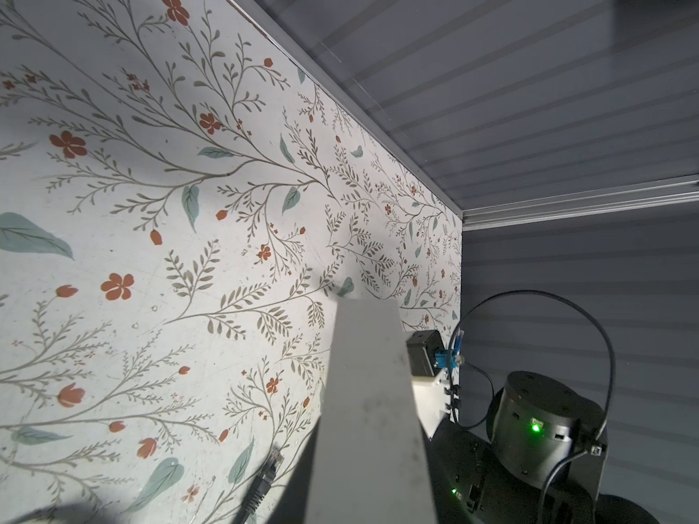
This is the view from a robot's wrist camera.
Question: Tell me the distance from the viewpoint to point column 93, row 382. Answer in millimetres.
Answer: 183 mm

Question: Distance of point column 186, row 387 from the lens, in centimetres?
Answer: 22.1 cm

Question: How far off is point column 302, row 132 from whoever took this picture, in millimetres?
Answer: 317 mm

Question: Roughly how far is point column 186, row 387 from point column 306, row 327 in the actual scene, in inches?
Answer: 4.6 in

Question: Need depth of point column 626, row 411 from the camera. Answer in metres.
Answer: 0.496 m

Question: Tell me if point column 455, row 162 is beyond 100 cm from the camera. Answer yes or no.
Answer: no

